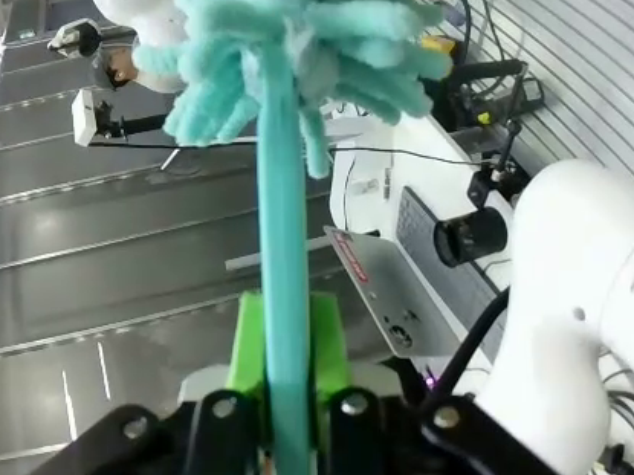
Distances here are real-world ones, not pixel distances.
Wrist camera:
Input: Between the spot at pixel (182,194) and the spot at pixel (22,71), how far is it? Reply in plain English.
Output: ~97.6 inches
Input: Which object, the spot at pixel (456,156) or the spot at pixel (182,194), has more distance to the camera? Reply in plain English.
Output: I'd go with the spot at pixel (182,194).
Input: What distance separates the spot at pixel (521,95) from the camera? Reply in plain English.
Output: 34.0 inches, roughly.
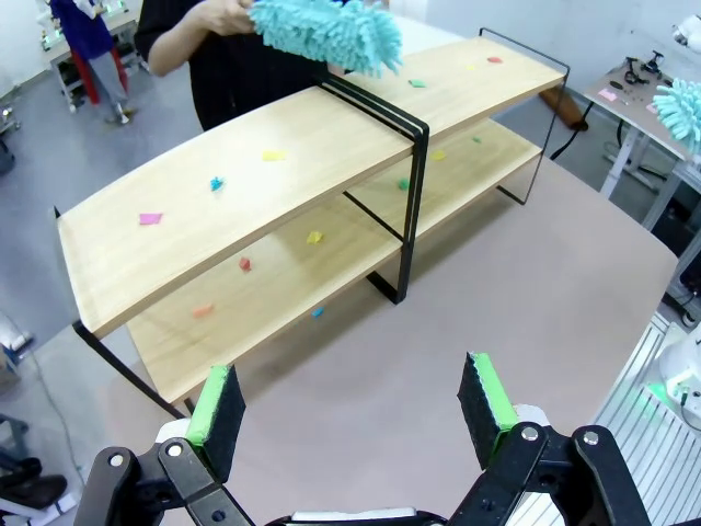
Input: Between the shelves at (275,176) and the spot at pixel (152,287), how far is it? Reply in plain English.
Output: ~6.7 inches
Input: Which object, the spot at pixel (152,287) or the spot at pixel (418,226), has more distance to the camera? Reply in plain English.
Output: I'd go with the spot at pixel (418,226).
Input: What distance separates the shelves at (275,176) from the camera? Reply in plain English.
Output: 16.0 inches, roughly.
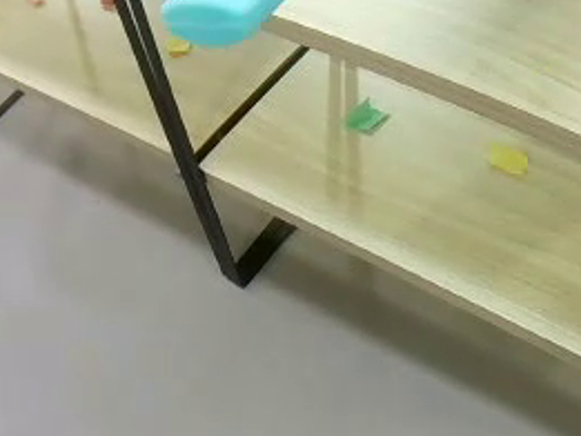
Input: Between the spot at pixel (79,23) and the spot at pixel (232,308), how far is it? Reply in plain English.
Output: ~12.0 inches
Input: What distance separates the spot at pixel (188,417) from the camera? Reply in plain English.
Output: 25.6 inches, roughly.
